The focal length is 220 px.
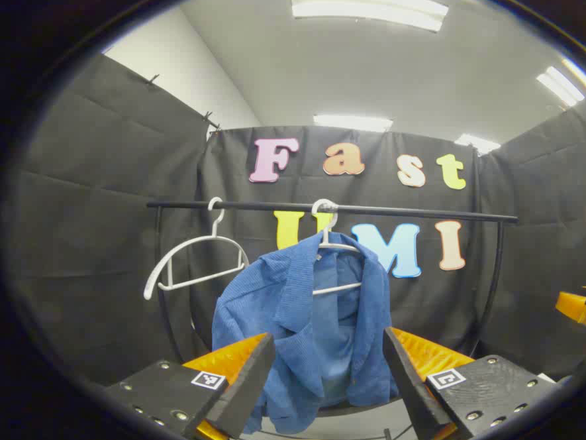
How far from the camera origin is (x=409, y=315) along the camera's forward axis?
2.816ft

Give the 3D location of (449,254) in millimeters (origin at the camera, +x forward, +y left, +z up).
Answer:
(864, -802, -205)

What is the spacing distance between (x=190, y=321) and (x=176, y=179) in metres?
0.936

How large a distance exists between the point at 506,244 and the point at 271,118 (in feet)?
11.192

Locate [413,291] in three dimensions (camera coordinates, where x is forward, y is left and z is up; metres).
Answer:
(0.874, -0.590, -0.408)

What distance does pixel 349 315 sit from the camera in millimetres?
465

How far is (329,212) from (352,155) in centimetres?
88.8

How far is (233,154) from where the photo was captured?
4.181 ft

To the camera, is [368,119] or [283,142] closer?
[283,142]

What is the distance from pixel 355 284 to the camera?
0.443 metres

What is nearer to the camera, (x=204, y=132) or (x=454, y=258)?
(x=454, y=258)

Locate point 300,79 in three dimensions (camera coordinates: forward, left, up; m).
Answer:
(2.044, -0.007, 1.944)

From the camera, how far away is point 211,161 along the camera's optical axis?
4.167 feet

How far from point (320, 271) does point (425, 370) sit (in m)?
0.358

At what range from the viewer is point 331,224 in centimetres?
43.6

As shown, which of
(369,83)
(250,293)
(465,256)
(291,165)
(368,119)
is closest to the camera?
(250,293)

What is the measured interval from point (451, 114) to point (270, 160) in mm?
2680

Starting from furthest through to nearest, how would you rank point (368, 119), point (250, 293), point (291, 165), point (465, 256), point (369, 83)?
point (368, 119) > point (369, 83) > point (291, 165) > point (465, 256) > point (250, 293)

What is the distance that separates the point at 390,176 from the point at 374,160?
0.486 ft

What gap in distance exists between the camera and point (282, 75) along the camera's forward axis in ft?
6.543

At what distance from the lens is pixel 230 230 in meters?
1.179

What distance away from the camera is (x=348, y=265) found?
1.520ft
